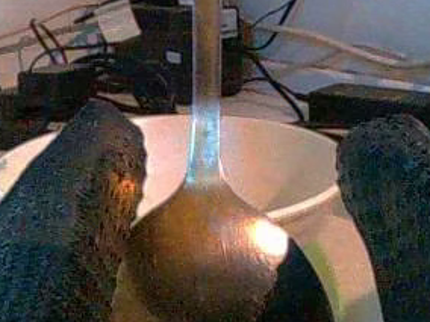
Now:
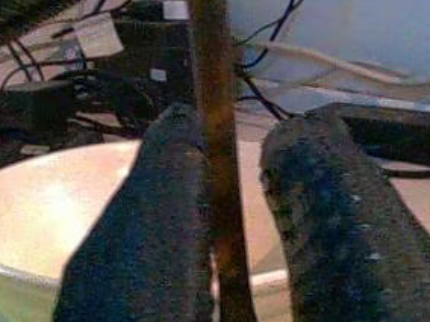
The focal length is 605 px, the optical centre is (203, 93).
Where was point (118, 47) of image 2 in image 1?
[136, 31]
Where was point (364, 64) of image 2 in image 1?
[365, 47]
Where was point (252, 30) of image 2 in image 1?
[261, 15]
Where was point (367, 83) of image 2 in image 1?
[368, 65]
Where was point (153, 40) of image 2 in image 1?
[169, 24]
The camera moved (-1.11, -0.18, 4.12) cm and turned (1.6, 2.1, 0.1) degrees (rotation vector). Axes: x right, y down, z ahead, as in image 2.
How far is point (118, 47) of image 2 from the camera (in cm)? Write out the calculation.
Same point in image 1: (136, 31)
Lens distortion: small
With the camera's turn undone = (136, 31) rotated by (-1.6, -2.1, -0.1) degrees = (114, 48)
Shift in x = 114 − 118 = -4 px, too small to triangulate
Depth ≈ 66.2 cm
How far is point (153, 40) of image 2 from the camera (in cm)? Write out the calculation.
Same point in image 1: (169, 24)
Lens distortion: small
With the camera's turn undone = (169, 24) rotated by (-1.6, -2.1, -0.1) degrees = (147, 41)
Shift in x = 147 − 153 = -6 px, too small to triangulate
Depth ≈ 64.9 cm
